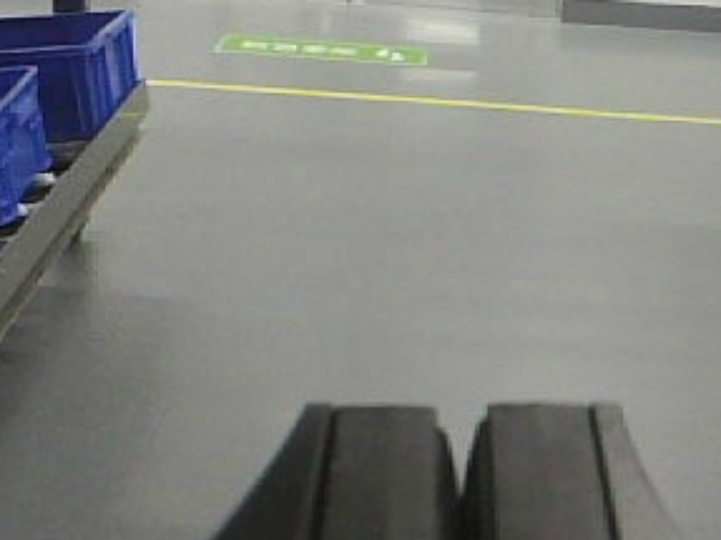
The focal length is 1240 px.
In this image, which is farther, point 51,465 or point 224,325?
point 224,325

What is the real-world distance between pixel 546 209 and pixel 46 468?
1.493 metres

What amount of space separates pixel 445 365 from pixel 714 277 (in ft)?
2.494

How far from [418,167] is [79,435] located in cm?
150.6

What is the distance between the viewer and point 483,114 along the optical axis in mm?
3760

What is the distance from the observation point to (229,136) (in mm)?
3412

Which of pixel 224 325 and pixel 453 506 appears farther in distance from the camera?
pixel 224 325

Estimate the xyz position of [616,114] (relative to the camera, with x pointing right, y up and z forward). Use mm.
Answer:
(814, 489, 3835)

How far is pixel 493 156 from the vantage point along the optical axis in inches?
131.98

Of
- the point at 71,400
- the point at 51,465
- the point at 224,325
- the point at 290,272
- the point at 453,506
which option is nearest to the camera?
the point at 453,506

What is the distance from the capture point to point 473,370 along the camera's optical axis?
2202 millimetres

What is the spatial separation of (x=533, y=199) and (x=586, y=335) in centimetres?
75.6

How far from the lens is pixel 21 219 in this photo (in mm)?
1853

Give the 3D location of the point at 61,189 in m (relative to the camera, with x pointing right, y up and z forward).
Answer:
(-0.456, 0.125, 1.929)

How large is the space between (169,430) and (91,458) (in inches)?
5.13

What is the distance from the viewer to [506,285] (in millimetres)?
2563

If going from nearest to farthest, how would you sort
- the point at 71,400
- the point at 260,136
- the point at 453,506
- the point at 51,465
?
the point at 453,506, the point at 51,465, the point at 71,400, the point at 260,136

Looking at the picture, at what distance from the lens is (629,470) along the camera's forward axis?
0.117m

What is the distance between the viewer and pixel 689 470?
194.1 cm

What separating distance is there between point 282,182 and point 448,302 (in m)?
0.778

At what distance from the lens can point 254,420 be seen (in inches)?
79.51

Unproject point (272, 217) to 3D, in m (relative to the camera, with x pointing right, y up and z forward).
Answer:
(-0.200, 0.122, 2.862)

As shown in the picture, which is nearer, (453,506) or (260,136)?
(453,506)
